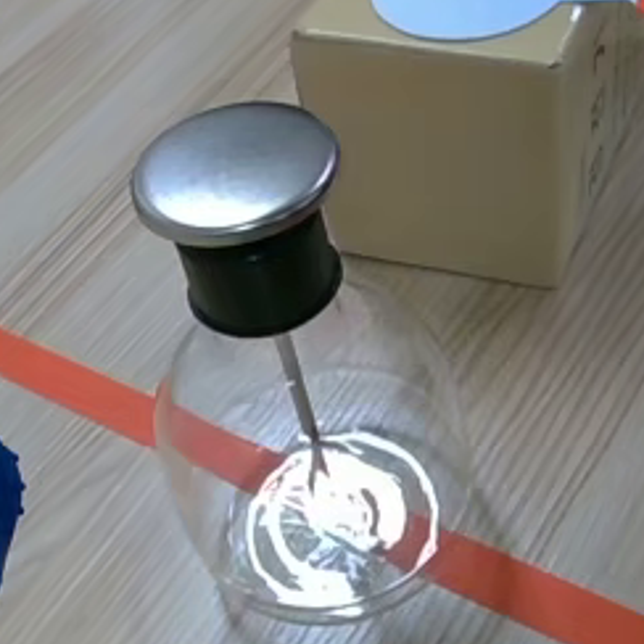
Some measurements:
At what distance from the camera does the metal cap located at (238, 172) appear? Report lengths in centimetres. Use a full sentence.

Seen from the camera, the metal cap located at (238, 172) lies at a depth of 23 cm.

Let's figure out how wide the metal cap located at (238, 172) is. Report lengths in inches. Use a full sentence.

The true width of the metal cap located at (238, 172) is 2 in.

